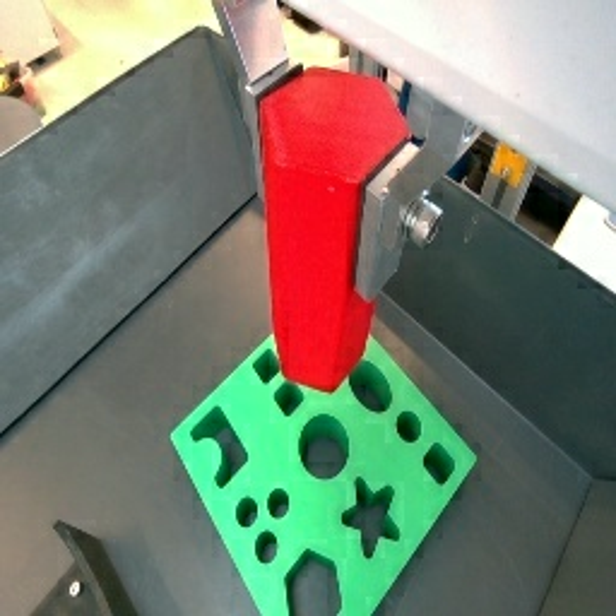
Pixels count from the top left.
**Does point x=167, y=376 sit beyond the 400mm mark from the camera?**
yes

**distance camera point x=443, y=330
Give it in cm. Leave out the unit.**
47.4

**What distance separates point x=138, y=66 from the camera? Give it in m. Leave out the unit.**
0.530

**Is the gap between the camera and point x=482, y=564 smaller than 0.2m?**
no

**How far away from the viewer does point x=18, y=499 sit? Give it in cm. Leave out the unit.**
42.6

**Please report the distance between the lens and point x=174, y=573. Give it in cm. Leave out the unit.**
38.6

